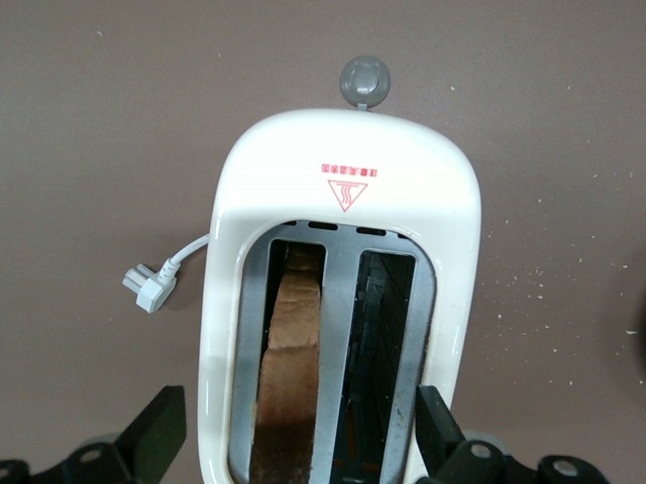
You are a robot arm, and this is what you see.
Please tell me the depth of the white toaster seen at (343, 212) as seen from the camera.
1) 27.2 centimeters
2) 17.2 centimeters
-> 2
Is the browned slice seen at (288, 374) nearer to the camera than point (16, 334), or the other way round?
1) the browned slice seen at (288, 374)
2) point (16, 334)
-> 1
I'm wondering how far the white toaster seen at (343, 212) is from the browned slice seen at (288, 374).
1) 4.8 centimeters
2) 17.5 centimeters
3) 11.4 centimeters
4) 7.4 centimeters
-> 4
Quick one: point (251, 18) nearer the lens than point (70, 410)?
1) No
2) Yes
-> 2
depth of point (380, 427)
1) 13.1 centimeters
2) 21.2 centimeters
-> 2
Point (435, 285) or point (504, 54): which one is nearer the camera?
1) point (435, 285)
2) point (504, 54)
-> 1
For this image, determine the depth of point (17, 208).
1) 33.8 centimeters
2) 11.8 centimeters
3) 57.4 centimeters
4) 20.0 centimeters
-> 1
